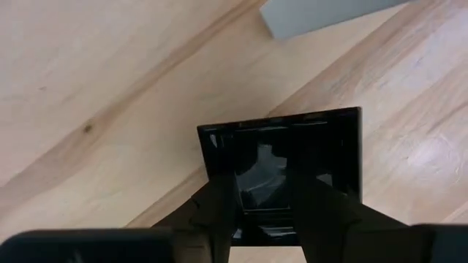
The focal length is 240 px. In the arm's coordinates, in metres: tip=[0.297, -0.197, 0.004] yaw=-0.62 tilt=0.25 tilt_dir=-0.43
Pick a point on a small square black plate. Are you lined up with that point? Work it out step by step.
Small square black plate: at (326, 149)
Where the gripper would land: (257, 175)
Error right in the picture: about 0.022 m
Error up in the picture: about 0.017 m
Picture right, in the arm's axes = (cos(yaw), sin(yaw)) = (cos(-0.62), sin(-0.62)) = (0.814, -0.581)
Picture up, in the arm's axes = (-sin(yaw), cos(yaw)) = (0.581, 0.814)
Move = error right * picture right + error up * picture up = 0.022 * (0.814, -0.581) + 0.017 * (0.581, 0.814) = (0.028, 0.001) m
New position = tip + move = (0.297, -0.197) + (0.028, 0.001) = (0.325, -0.196) m
Length of the move = sqrt(0.028^2 + 0.001^2) = 0.028 m
Lined up (within 0.02 m)? 0.028 >= 0.02, so no
